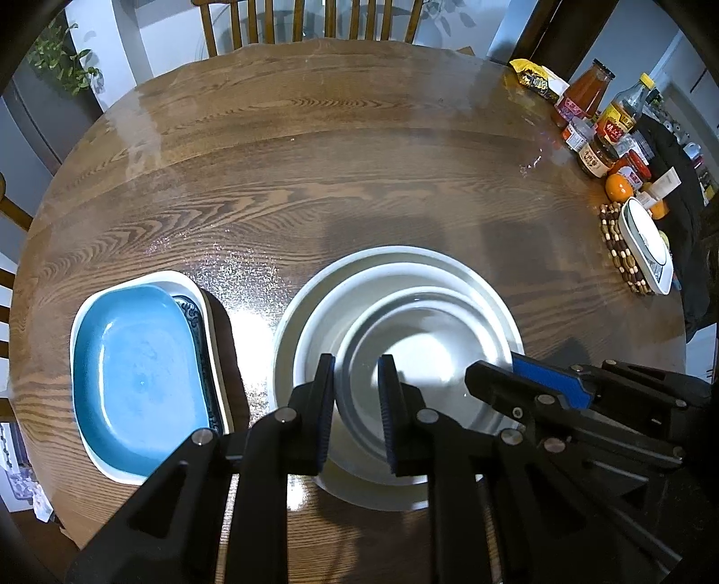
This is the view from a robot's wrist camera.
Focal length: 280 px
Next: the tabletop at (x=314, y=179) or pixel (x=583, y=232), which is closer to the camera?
the tabletop at (x=314, y=179)
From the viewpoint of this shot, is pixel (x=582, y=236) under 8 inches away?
no
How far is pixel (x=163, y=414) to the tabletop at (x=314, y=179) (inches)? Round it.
9 inches
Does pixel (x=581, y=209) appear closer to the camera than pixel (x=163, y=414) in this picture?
no
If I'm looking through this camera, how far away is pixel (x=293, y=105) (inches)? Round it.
10 inches
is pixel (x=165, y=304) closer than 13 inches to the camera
yes
